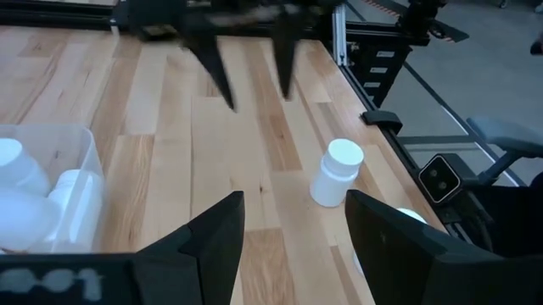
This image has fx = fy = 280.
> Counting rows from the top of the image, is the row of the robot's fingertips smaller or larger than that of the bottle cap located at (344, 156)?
larger
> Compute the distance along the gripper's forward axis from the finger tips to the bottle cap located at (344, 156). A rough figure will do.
15 centimetres
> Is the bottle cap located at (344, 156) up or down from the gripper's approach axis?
down
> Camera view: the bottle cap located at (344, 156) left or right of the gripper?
right
